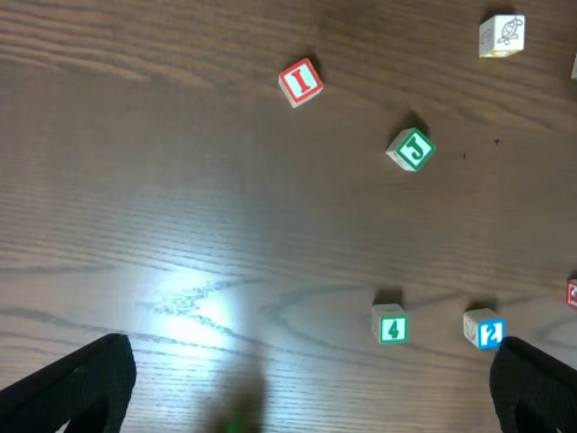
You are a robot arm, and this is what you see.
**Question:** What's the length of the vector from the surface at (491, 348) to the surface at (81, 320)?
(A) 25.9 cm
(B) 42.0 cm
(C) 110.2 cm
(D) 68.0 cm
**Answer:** B

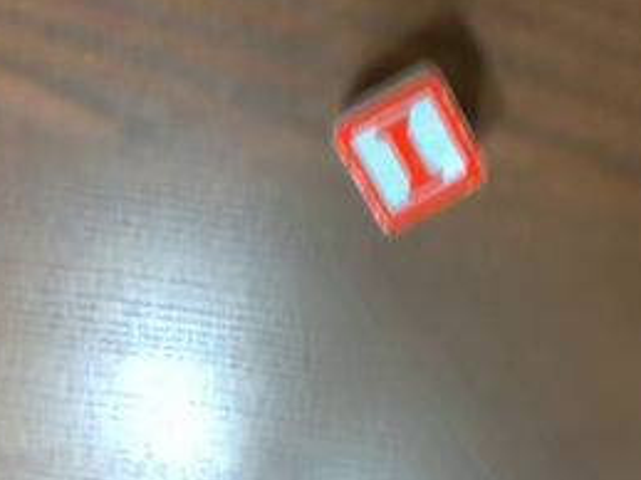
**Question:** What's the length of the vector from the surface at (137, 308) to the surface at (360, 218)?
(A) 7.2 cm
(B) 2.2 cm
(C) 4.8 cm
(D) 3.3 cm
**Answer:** A

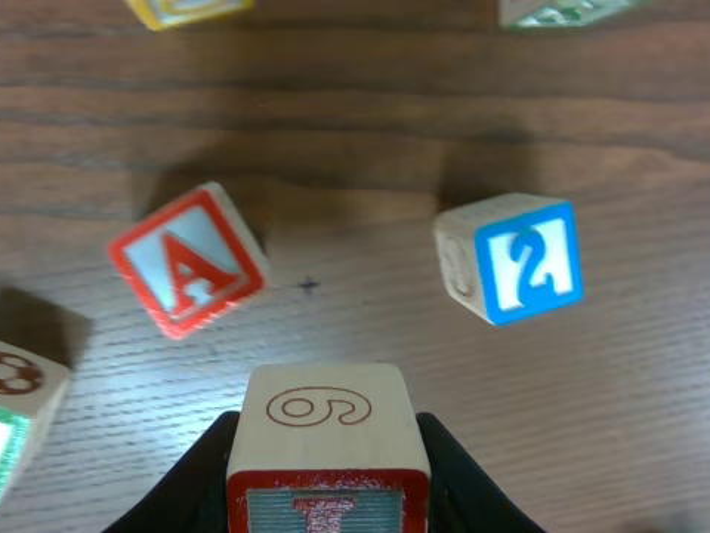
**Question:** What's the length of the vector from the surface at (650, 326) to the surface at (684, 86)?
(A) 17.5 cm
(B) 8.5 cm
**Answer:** B

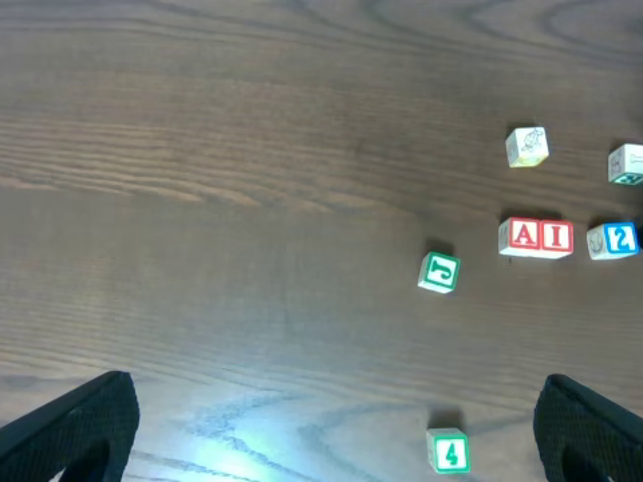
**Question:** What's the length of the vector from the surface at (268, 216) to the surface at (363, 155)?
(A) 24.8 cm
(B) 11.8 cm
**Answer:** B

